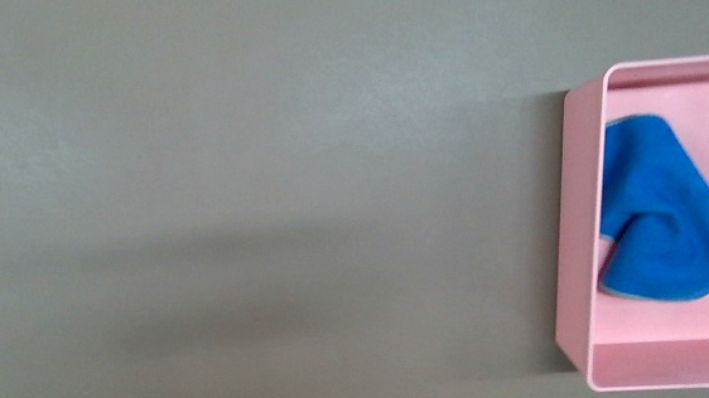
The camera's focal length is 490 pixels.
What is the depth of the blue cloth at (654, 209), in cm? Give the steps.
Physical span ≈ 19.9 cm
Edges: (654, 116), (654, 299)
Apparent span = 299 - 116 = 183 px
Depth = focal length × physical span / apparent span = 490 × 19.9 / 183 = 53.3 cm
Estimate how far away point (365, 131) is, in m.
0.558
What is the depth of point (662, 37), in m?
0.518
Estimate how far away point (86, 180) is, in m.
0.595
